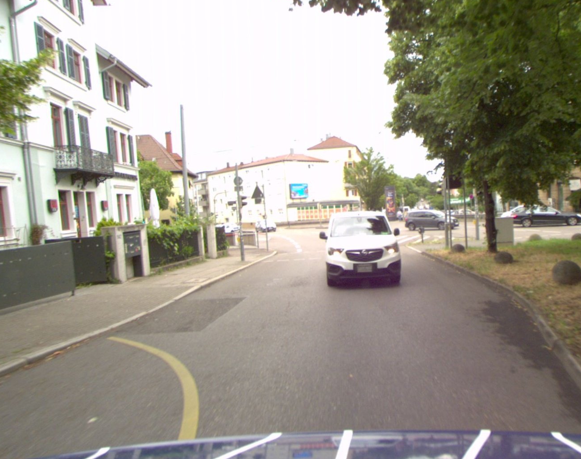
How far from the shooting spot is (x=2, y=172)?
15.3m

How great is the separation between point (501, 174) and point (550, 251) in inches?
159

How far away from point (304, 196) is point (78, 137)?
197ft

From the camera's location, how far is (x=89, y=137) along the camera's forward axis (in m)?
21.0

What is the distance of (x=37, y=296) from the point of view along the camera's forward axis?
9.50 m

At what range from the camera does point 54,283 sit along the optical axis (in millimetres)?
10015

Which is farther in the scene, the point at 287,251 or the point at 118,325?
the point at 287,251

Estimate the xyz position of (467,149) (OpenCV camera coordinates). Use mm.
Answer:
(5614, -2492, 11959)

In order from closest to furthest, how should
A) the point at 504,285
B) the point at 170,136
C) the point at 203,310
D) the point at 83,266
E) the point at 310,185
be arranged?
the point at 504,285 → the point at 203,310 → the point at 83,266 → the point at 170,136 → the point at 310,185

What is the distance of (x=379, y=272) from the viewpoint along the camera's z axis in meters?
9.77

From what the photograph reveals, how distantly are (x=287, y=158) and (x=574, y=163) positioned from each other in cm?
6891

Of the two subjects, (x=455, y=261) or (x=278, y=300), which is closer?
(x=278, y=300)

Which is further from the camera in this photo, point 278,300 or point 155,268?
point 155,268

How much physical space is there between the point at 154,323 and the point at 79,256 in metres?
5.01

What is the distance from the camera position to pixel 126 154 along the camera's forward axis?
25713 mm

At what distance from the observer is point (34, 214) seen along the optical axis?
1659 centimetres

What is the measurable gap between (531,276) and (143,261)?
1113 cm

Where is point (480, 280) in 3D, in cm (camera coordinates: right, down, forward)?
(455, 120, 901)

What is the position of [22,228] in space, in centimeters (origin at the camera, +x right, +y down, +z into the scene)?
(-930, -4, 1609)

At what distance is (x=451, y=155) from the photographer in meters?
13.1

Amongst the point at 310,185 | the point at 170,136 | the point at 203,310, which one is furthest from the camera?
the point at 310,185

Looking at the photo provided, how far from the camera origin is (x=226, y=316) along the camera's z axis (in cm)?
812

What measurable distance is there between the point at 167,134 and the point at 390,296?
60.9m
